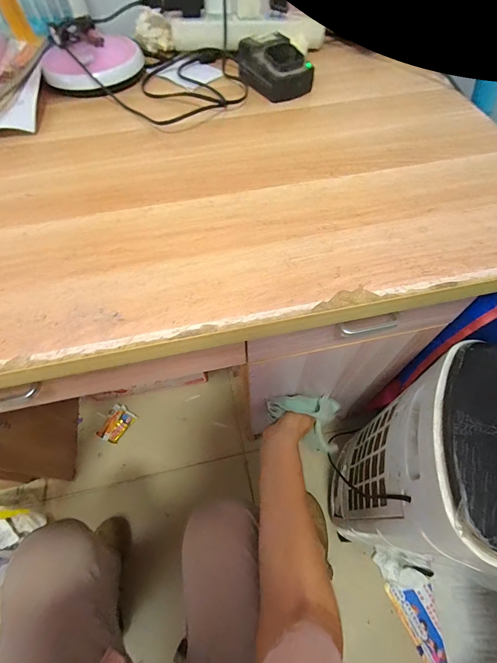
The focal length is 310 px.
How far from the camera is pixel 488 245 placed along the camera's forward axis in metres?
0.278

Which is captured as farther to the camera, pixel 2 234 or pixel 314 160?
pixel 314 160

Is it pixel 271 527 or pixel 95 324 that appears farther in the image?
pixel 271 527

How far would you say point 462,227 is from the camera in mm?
288

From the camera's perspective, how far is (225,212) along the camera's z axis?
1.012 feet

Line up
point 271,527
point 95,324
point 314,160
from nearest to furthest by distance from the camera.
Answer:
point 95,324, point 314,160, point 271,527

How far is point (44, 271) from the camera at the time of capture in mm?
272

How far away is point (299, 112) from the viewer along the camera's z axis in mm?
404

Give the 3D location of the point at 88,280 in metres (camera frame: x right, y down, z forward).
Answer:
(-0.137, -0.044, 0.267)

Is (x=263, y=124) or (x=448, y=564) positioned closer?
(x=263, y=124)

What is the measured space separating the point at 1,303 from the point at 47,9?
50.8 centimetres

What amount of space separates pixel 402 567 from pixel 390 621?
106mm

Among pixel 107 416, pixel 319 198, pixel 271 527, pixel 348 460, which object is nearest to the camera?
pixel 319 198

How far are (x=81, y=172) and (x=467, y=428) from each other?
0.498 meters

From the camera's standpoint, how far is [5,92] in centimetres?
41.2

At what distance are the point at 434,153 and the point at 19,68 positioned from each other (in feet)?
1.810

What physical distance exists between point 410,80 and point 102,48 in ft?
1.456

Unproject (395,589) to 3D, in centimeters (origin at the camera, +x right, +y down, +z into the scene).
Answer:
(33.3, 58.6, 70.4)

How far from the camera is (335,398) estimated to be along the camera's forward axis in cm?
59.6

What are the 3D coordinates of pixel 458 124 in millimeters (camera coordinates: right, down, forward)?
(253, -249, 374)

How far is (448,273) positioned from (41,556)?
57.6 cm

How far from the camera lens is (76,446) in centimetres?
88.8

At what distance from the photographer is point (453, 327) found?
410 millimetres
